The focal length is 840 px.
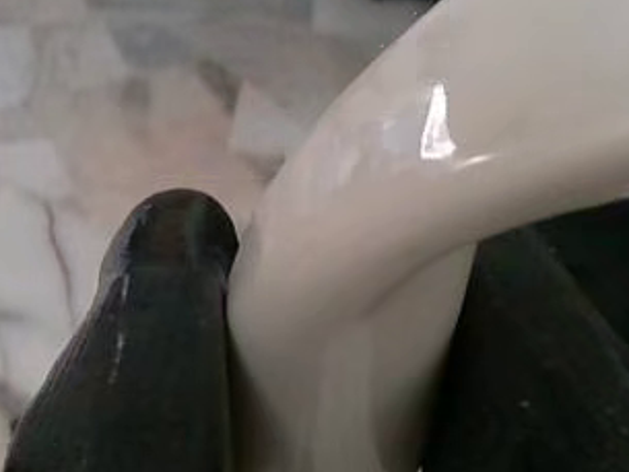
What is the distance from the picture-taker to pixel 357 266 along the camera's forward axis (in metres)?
0.063

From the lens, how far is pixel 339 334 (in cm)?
6.7

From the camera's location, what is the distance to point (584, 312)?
7.2 centimetres

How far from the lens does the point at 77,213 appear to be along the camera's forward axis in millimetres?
1226

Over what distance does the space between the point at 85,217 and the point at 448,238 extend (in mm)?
1214

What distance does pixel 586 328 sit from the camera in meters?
0.070

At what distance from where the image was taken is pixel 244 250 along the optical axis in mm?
73

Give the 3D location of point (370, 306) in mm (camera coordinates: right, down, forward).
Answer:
(4, 5, 65)

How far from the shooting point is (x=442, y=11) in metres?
0.068

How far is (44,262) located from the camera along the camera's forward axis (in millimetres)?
1136

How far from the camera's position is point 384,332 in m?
0.067

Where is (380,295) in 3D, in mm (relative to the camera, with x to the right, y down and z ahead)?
(5, 4, 65)

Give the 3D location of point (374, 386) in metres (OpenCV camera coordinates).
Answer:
(0.005, 0.012, 0.072)

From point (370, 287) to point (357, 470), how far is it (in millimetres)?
24

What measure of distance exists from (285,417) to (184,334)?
0.014 metres
